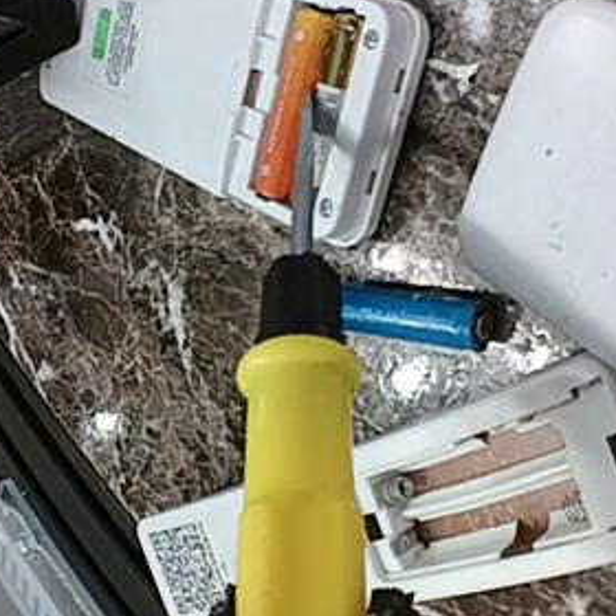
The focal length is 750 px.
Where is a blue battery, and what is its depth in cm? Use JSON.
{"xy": [390, 311], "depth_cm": 15.4}
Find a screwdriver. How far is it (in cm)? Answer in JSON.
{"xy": [302, 573], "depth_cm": 8.8}
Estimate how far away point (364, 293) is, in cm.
16.0
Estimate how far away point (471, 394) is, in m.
0.15
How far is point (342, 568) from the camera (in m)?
0.09
